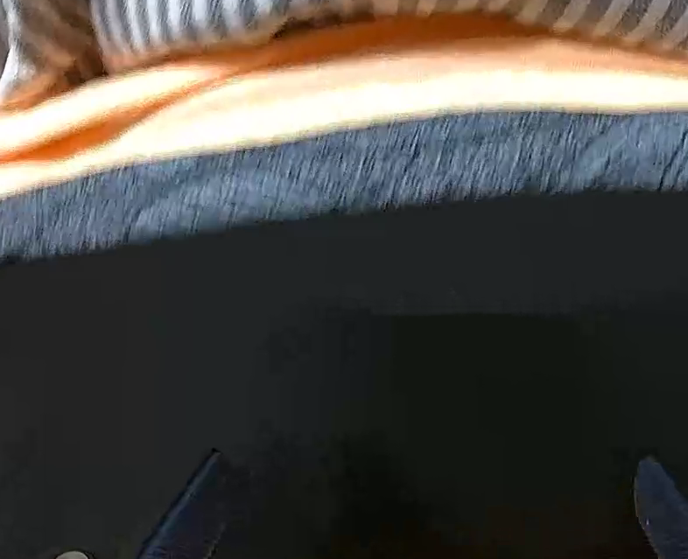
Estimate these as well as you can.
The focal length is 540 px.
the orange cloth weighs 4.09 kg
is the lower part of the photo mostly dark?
yes, most of the lower part is nearly black.

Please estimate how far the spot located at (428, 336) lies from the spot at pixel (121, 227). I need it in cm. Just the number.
13.1

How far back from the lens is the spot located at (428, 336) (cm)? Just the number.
16.3

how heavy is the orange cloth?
4.09 kg

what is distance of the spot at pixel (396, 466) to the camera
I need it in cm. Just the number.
15.4

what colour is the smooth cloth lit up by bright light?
it's orange, washed out to pale yellow where the light hits.

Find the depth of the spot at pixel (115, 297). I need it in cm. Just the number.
19.5

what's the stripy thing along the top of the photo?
some striped fabric

